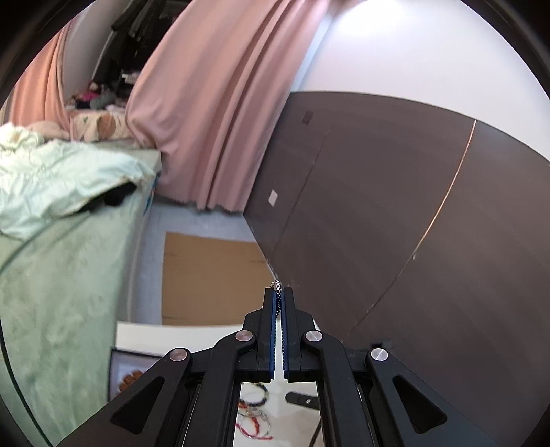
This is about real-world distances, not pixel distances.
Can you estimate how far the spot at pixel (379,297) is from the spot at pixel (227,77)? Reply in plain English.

It's about 1557 millimeters.

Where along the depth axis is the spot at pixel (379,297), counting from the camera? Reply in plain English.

Somewhere near 696 millimeters.

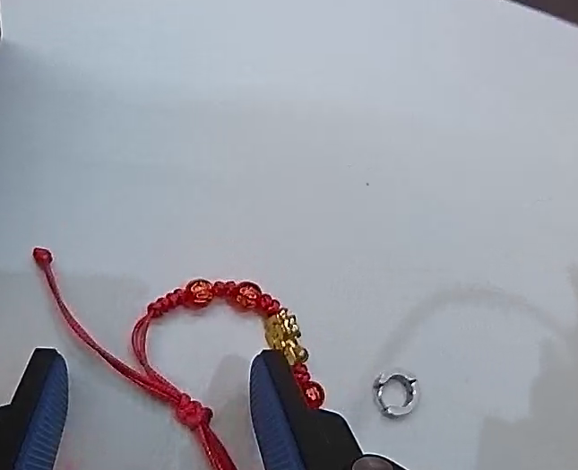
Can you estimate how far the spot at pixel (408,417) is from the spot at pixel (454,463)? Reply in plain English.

It's about 20 millimeters.

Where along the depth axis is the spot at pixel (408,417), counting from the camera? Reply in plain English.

Somewhere near 142 millimeters.

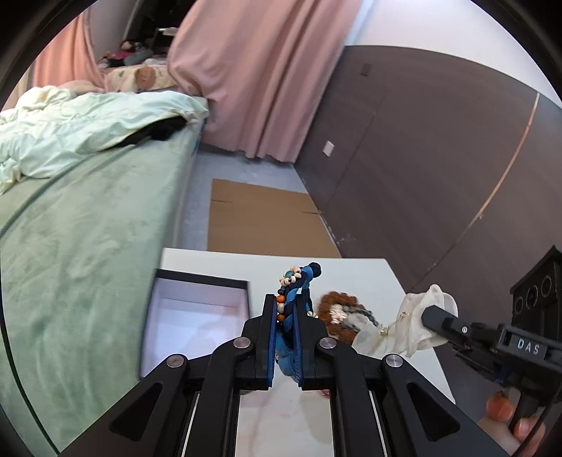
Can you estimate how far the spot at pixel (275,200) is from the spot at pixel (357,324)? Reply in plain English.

It's about 1109 millimeters.

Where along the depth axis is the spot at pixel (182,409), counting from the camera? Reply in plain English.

Somewhere near 50 millimeters.

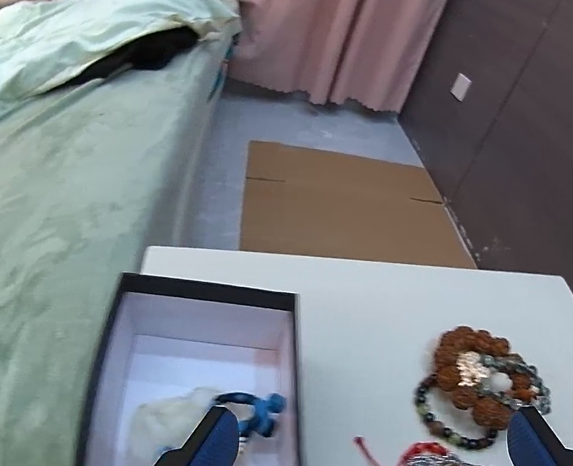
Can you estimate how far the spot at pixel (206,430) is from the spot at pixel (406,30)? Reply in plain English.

It's about 1624 millimeters.

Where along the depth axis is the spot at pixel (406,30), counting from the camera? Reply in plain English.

Somewhere near 1370 millimeters.

